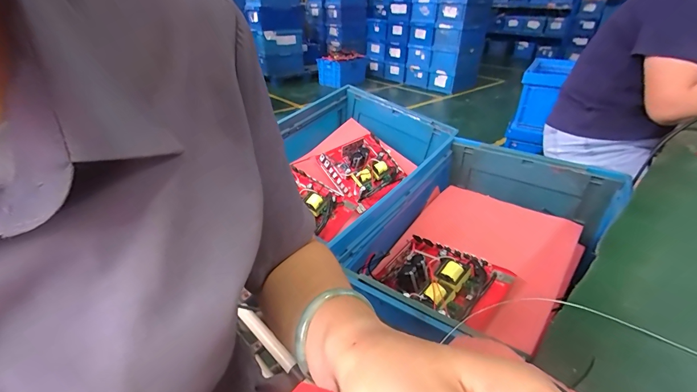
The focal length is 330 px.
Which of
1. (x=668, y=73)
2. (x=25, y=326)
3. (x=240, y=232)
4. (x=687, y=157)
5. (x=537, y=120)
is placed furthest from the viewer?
(x=537, y=120)

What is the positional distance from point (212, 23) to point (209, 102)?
0.044 metres

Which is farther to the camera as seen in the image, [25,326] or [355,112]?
[355,112]

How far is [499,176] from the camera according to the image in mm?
769

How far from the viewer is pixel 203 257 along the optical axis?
0.535 feet

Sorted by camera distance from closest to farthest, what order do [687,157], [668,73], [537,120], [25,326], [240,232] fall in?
[25,326] < [240,232] < [687,157] < [668,73] < [537,120]

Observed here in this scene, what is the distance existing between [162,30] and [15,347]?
5.75 inches

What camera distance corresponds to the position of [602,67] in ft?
2.872

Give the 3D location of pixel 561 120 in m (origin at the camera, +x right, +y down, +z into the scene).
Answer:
(0.662, -0.234, 1.016)

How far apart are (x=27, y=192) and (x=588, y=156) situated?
116.1 cm

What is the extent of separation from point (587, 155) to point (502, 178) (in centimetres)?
38.0

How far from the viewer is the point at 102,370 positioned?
13.0 cm

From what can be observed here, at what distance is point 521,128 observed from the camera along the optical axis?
1.390 metres

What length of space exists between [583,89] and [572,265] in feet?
1.758

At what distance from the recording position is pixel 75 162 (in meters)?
0.112

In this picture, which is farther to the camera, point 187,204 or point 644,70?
point 644,70

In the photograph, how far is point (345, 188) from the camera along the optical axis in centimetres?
79.8

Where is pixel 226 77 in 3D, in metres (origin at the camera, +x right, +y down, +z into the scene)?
(-0.069, -0.067, 0.186)

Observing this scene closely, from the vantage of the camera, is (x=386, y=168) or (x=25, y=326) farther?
(x=386, y=168)

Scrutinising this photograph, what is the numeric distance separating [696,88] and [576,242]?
45.0cm

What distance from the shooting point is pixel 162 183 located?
150 mm

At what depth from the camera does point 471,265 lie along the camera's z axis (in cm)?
50.2

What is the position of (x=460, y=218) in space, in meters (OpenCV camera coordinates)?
(0.289, 0.058, 0.843)
